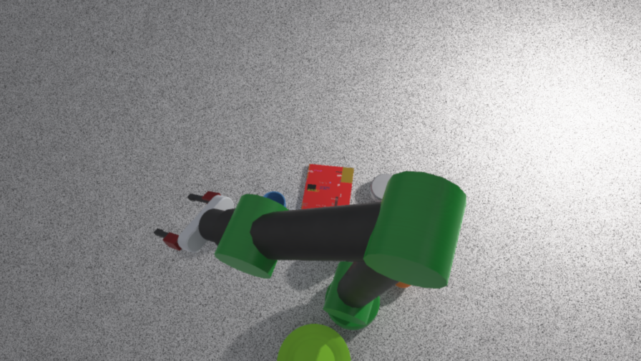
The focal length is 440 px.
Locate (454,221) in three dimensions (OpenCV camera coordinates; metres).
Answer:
(0.160, 0.049, 0.525)

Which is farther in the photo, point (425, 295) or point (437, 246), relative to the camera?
point (425, 295)

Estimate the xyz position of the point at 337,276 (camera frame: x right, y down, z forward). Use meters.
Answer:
(0.039, 0.221, 1.012)

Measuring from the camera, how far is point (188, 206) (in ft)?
4.187

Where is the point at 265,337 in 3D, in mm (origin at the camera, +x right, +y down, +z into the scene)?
(-137, 392, 1098)

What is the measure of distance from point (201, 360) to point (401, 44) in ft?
3.746

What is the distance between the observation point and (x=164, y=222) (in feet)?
4.132

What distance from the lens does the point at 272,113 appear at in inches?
55.15

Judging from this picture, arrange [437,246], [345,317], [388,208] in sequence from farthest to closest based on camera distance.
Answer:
[345,317], [388,208], [437,246]

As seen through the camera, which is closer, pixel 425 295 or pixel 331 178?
pixel 425 295

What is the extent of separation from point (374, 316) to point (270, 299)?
0.892 feet

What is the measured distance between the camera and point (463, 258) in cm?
114.9

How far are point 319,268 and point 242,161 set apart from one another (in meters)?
0.408

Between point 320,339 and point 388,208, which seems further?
point 320,339

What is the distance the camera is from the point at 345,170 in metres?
1.277

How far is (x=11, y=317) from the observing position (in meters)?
1.169

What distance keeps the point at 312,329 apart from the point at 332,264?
0.566 feet

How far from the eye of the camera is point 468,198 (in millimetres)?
1222

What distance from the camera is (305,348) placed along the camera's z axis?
1076mm

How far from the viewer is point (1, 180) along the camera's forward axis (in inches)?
53.71

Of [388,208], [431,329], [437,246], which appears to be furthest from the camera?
[431,329]

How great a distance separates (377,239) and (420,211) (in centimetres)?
6.0

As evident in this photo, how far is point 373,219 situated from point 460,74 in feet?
3.326
